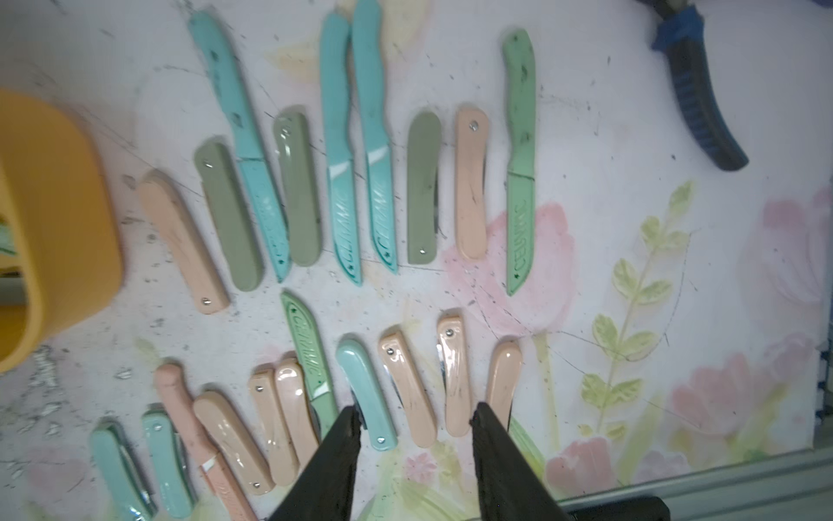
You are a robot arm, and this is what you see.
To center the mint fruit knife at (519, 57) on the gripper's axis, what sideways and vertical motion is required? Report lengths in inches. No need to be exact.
Right: 3 in / up: 4 in.
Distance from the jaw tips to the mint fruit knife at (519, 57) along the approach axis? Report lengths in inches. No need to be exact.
Roughly 6 in.
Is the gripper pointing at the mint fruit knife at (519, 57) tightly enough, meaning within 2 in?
No.
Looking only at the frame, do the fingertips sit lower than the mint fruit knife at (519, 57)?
Yes.
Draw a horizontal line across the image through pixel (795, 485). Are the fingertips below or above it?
Above.
